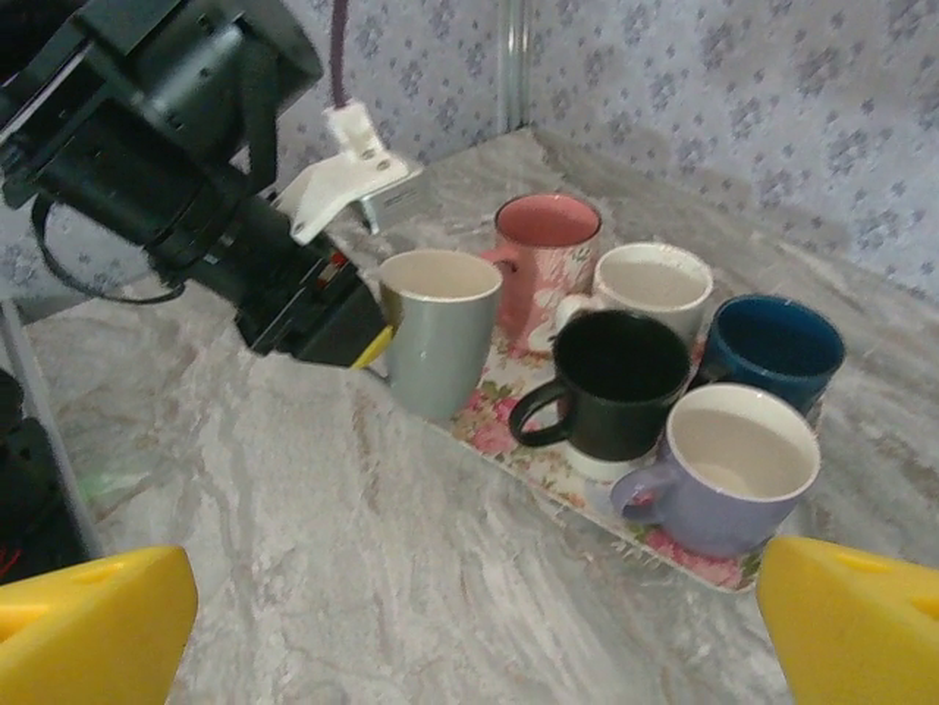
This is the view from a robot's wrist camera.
Along the viewing direction, how far away is the grey mug seen at <437, 331>? I need it in mm.
=> 355
Along the viewing direction, how far away is the pink mug seen at <547, 259>? I need it in mm.
=> 441
Along the viewing direction, how far away is the flowered tray seen at <492, 409>? I need it in mm.
=> 478
